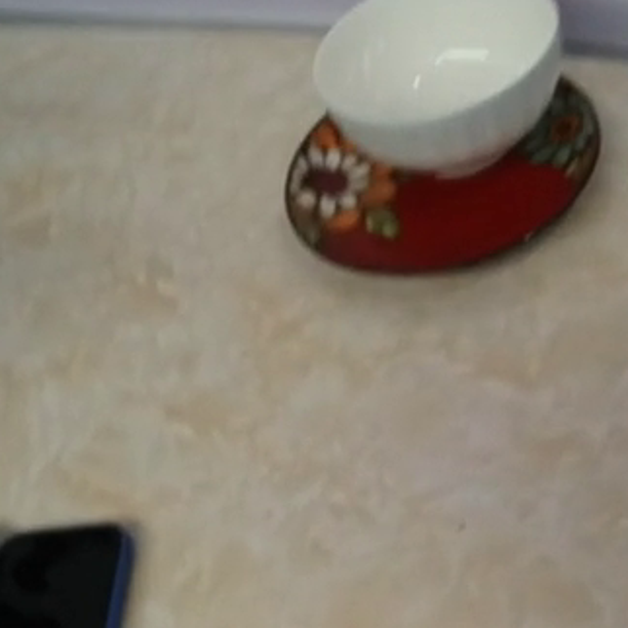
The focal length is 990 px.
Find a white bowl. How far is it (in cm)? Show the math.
Position in the image: (437, 73)
Edge pixels: (314, 76), (558, 76)
Size in the image = 558 − 314 = 244 px
Real size ≈ 11.5 cm
Distance = focal length × real size ÷ size in the image = 990 × 11.5 ÷ 244 = 46.7 cm
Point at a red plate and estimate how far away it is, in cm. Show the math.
Position in the image: (369, 215)
Edge pixels: (288, 209), (598, 158)
Size in the image = √((598 − 288)² + (209 − 158)²) = 314 px
Real size ≈ 15.5 cm
Distance = focal length × real size ÷ size in the image = 990 × 15.5 ÷ 314 = 48.9 cm
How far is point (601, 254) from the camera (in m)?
0.447
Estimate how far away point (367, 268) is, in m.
0.454
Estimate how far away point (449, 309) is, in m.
0.450
